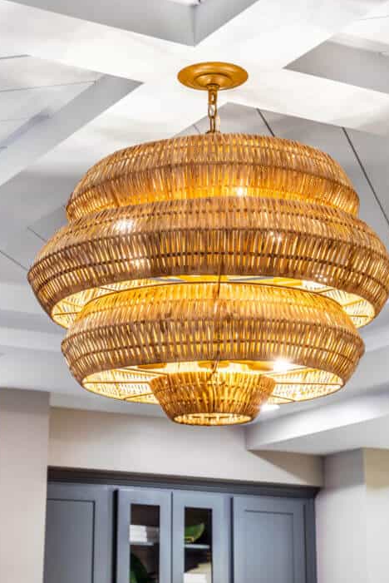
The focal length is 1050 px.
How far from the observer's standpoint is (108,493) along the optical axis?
5083 mm

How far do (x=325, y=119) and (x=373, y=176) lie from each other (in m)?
0.59

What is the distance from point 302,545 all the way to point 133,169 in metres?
4.18

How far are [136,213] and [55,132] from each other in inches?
29.1

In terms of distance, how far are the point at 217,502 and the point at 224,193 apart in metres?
3.84

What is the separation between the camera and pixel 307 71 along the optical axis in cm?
204

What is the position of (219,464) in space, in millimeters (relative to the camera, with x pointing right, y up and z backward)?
(126, -886, -5423)

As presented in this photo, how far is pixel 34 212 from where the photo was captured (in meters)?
2.72

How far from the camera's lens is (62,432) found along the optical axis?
504 cm

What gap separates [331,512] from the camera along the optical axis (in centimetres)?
562

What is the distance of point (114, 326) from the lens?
173 cm

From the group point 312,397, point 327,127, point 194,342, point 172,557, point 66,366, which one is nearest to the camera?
point 194,342

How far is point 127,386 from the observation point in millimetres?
1985

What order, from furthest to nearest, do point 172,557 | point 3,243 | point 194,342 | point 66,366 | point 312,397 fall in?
point 172,557, point 66,366, point 3,243, point 312,397, point 194,342

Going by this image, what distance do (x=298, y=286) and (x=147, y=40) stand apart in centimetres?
51

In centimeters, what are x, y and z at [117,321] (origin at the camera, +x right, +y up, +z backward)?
(-13, -5, -173)

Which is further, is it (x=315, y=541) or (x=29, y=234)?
(x=315, y=541)

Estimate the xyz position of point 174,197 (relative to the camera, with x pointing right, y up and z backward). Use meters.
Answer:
(-0.03, 0.16, -1.76)

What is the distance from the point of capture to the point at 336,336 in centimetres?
177

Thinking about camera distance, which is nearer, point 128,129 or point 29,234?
point 128,129

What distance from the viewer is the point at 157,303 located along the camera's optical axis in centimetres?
173

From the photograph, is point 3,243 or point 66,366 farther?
point 66,366

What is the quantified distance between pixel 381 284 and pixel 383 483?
3844 mm
